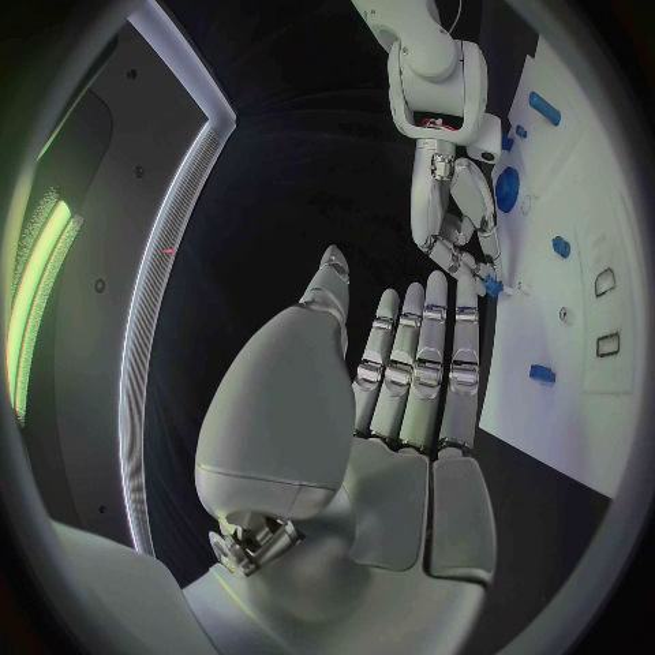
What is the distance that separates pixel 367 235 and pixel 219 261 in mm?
651

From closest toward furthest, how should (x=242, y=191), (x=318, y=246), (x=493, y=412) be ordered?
(x=493, y=412) → (x=318, y=246) → (x=242, y=191)

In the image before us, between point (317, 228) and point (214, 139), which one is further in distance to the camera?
point (214, 139)

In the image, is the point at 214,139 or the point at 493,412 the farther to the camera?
the point at 214,139

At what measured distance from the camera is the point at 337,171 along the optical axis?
0.65 meters

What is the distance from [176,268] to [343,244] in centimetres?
97.2

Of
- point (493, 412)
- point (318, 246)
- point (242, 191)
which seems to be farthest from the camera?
point (242, 191)

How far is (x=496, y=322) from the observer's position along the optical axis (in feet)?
0.69

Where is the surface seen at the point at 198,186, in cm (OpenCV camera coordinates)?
(-86.4, -74.0, 90.5)

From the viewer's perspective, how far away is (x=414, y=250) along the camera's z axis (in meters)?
0.54

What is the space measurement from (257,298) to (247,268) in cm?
12.4

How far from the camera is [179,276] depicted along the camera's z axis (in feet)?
2.71

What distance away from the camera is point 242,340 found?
64.9cm

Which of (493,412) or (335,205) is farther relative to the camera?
(335,205)

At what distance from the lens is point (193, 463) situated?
63.6cm

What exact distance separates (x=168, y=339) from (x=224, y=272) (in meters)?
0.48

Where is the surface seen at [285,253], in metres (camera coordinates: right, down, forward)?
(-0.165, -0.219, 0.653)

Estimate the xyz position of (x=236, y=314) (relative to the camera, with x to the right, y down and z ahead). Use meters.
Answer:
(-0.365, -0.042, 0.674)

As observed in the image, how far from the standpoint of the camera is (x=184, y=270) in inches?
32.26

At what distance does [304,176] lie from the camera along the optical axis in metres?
0.69

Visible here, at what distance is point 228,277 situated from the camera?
28.12 inches

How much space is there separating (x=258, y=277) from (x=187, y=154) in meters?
0.98

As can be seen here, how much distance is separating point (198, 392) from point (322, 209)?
2.598 feet
